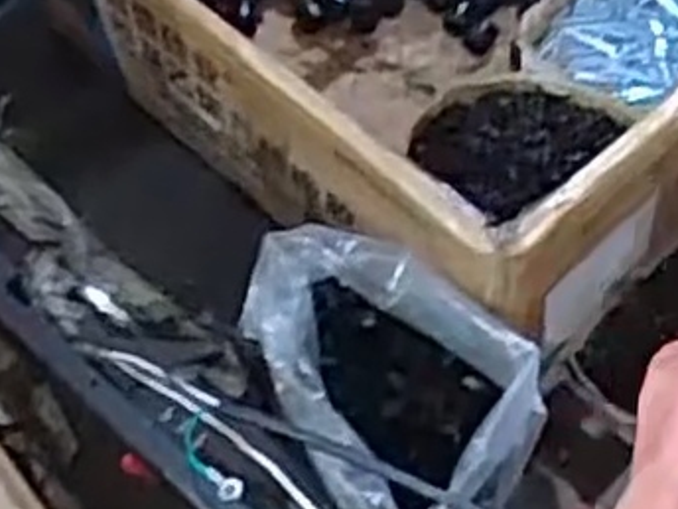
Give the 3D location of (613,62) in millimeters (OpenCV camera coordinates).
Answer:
(184, -129, 909)

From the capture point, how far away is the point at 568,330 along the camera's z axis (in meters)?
0.863

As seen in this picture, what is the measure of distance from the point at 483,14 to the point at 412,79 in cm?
7.7

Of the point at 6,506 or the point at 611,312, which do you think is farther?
the point at 611,312

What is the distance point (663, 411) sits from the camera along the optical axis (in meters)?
0.466

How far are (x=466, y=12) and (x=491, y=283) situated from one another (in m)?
0.356

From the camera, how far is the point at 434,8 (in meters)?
1.029

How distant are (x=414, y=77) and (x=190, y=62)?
21.7 centimetres

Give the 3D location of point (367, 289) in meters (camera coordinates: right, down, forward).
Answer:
(0.016, 0.020, 0.771)

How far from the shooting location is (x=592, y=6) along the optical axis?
0.942 metres

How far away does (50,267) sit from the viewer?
0.720 m

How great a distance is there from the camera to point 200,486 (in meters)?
0.601

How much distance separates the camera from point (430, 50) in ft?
3.342

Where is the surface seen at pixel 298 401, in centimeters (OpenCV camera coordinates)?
(-2.1, 7.6, 70.3)

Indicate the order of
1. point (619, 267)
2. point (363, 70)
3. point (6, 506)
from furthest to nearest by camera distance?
point (363, 70), point (619, 267), point (6, 506)

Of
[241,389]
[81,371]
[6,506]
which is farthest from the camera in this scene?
[241,389]

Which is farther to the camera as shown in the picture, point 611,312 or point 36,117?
point 36,117

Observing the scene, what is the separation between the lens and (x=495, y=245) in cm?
71.5

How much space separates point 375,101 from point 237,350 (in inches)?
12.70

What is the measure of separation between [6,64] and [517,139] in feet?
1.407

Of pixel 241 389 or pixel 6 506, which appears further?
pixel 241 389

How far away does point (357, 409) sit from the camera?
0.793 meters

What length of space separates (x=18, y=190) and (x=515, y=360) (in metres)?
0.287
